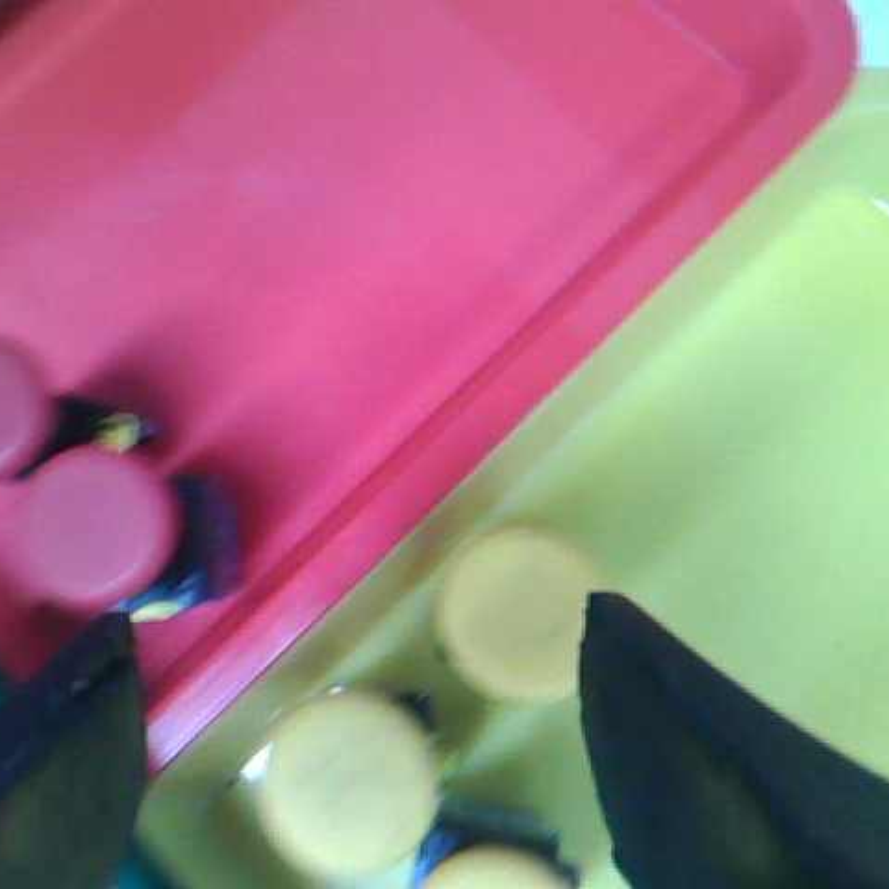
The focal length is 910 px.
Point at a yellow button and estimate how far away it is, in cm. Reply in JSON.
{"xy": [510, 621], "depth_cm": 20.0}
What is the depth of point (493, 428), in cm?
25.2
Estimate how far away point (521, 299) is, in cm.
28.8
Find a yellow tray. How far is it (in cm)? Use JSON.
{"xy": [745, 454], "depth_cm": 27.2}
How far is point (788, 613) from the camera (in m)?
0.262
